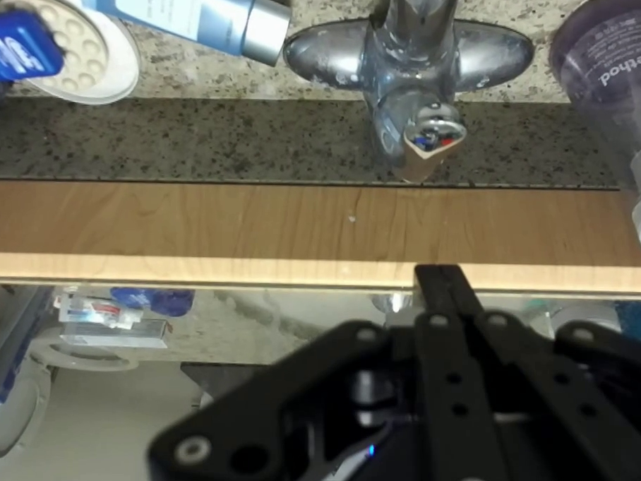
Query: In this photo, does the blue tube at <189, 18> lie less than 73 cm from the point the shot was taken from? True or false?
Result: true
Query: Need to know how much deeper point <85, 460> is than the tap at <411, 63>. Answer in cm. Digits only.
Result: 179.5
Query: What is the distance between the camera and point <249, 193>? Answer in cm. Digits only.
Result: 33.3
Query: How far away from the viewer does point <624, 73> sit? Answer in cm. Digits only.
Result: 27.3
Query: Tell me the distance between point <228, 175> and the blue tube at <189, 18>. Answer in cm. Digits only.
Result: 9.5
Query: Could you estimate how far point <190, 182> is from the camera? Answer in cm. Digits only.
Result: 34.1
Query: At what distance from the camera does point <228, 175> appear? Answer in cm. Digits only.
Result: 34.1
